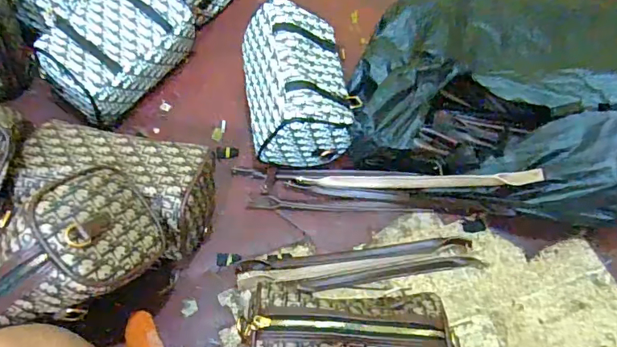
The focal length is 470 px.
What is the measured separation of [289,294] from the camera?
1.628 ft

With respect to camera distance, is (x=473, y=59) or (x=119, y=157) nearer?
(x=119, y=157)

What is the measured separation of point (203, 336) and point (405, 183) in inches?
13.54

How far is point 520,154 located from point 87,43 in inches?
25.11

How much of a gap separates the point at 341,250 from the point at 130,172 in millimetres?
310

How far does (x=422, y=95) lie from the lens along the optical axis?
0.66 meters

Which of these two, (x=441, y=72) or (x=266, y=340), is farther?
(x=441, y=72)

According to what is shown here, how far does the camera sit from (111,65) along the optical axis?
0.69 metres

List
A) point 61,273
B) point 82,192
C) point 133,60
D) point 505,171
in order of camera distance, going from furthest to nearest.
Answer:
point 133,60, point 505,171, point 82,192, point 61,273

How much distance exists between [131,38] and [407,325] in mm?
572

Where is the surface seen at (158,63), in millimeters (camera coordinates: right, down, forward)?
(-238, -174, 738)

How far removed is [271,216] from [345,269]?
0.420 feet

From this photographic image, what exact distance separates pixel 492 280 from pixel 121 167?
0.51m

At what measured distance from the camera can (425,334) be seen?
18.31 inches

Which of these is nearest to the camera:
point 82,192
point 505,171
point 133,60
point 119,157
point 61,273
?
point 61,273

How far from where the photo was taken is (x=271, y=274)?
0.63 metres

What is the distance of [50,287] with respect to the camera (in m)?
0.41

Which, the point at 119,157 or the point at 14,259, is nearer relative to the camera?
the point at 14,259

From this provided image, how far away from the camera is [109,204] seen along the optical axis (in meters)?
0.47

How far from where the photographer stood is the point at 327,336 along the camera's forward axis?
46.2 cm

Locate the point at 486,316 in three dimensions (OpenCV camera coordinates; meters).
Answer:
(0.235, 0.190, 0.640)

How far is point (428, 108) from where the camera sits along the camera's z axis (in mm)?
662

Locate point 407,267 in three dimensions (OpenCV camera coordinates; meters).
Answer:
(0.136, 0.132, 0.668)
